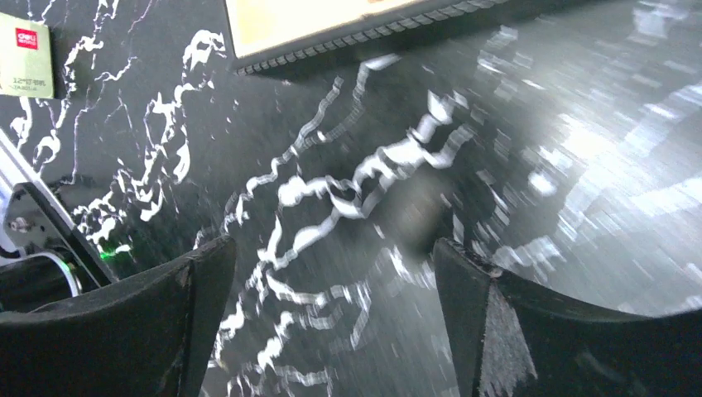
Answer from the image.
From the camera's point of view, which is nearer: the point at x=428, y=298 or the point at x=259, y=362?
=> The point at x=428, y=298.
camera distance: the point at x=138, y=116 less than the point at x=468, y=328? Yes or no?
=> No.
What's the length of the vector from the point at x=392, y=139 to the point at x=138, y=116? I need it in centimeters.
=> 18.8 centimeters.
Any idea how far the point at x=428, y=298 is from the point at x=389, y=315? I need it in centimeters.
=> 2.6 centimeters.
Let me know whether the point at x=392, y=139 is farther from the camera than 14 centimeters. Yes or no?
=> Yes.
Work out how far the point at x=389, y=315 is from the camera's viewpoint. I need it in centimeters.
=> 20.2 centimeters.
